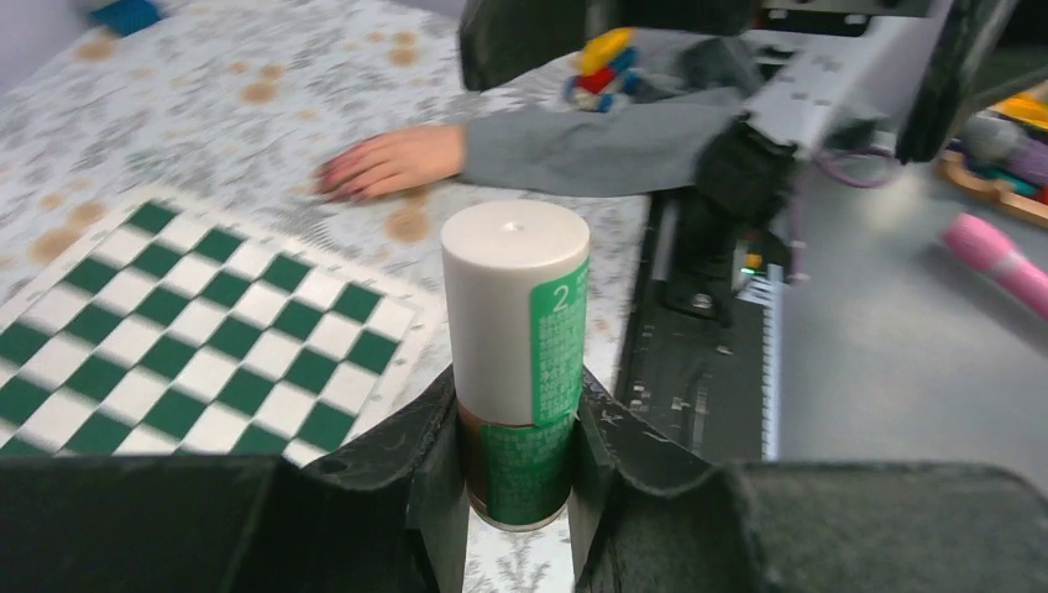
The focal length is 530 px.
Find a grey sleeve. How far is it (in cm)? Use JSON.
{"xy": [595, 155], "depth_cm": 58.9}
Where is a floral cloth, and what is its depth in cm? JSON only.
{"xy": [209, 105], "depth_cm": 59.6}
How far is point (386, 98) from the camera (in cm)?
63.7
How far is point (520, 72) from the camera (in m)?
0.119
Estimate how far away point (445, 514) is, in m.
0.095
